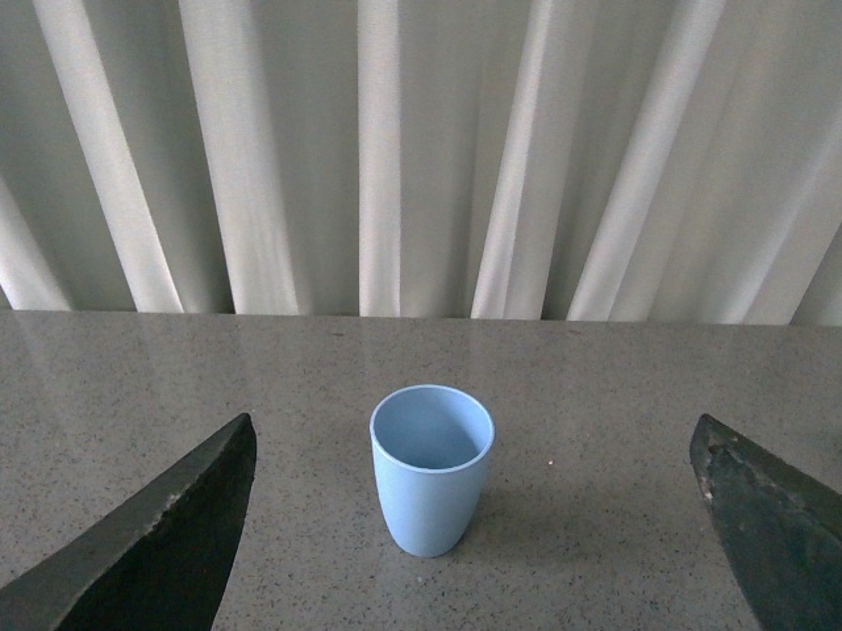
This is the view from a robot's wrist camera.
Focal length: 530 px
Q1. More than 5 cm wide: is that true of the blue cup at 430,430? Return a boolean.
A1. true

